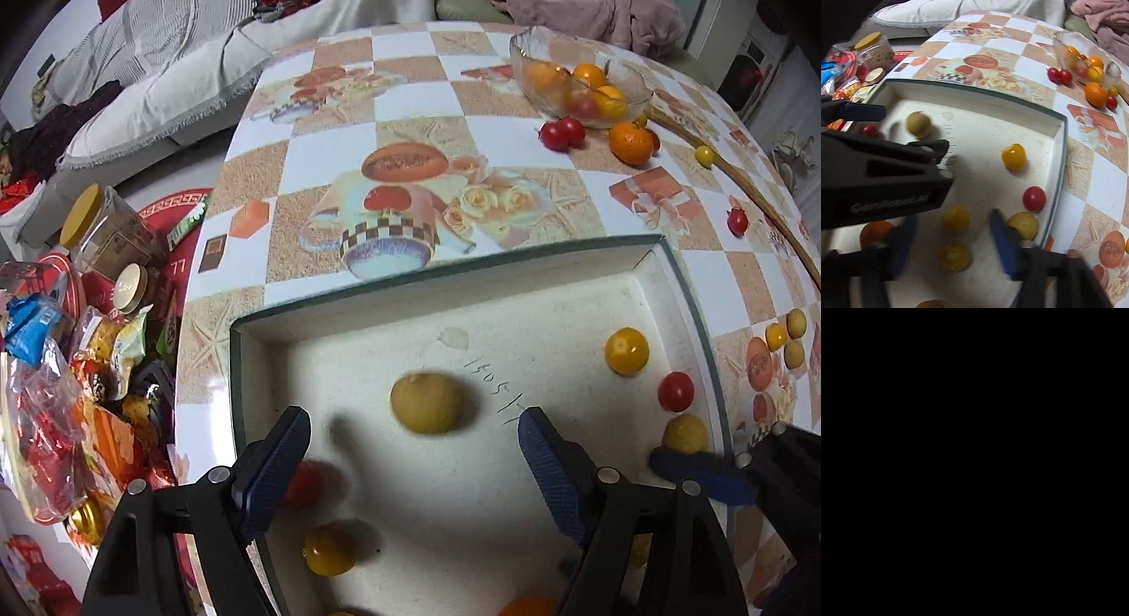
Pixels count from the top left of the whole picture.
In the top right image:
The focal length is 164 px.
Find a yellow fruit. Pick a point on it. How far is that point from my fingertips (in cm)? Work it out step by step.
Where the fingertips would meet: at (954, 216), depth ≈ 12.9 cm
Yellow fruit: at (956, 219), depth ≈ 12.2 cm
Ahead = object depth - fingertip depth = 12.2 - 12.9 = -0.7 cm
Right of the fingertips ≈ 0.2 cm
Down from the fingertips ≈ 0.0 cm
Straight-line distance = √(ahead² + right² + down²) = √((-0.7)² + 0.2² + 0.0²) = 0.7 cm
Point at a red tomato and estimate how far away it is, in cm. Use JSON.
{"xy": [1034, 198], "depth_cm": 11.5}
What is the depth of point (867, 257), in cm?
6.4
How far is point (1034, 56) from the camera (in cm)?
19.5
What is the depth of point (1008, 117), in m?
0.15
